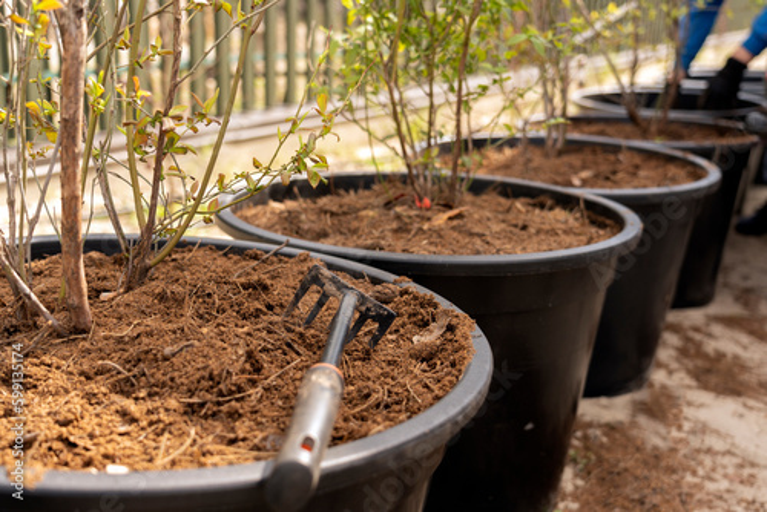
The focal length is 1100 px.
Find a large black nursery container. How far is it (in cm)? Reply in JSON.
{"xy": [637, 265], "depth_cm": 165.8}
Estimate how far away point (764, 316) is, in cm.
216.4
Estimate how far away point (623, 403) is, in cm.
172.8
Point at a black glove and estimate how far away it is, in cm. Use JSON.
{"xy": [723, 88], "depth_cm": 254.6}
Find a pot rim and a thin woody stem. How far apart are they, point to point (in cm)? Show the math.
Pot rim: at (459, 261), depth: about 117.3 cm
Thin woody stem: at (217, 143), depth: about 109.1 cm
Difference in the image plane: about 27.2 cm
Depth difference = 117.3 - 109.1 = 8.2 cm
Distance = sqrt(difference in the image plane^2 + depth difference^2) = sqrt(27.2^2 + 8.2^2) = 28.4 cm
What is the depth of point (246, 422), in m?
0.914
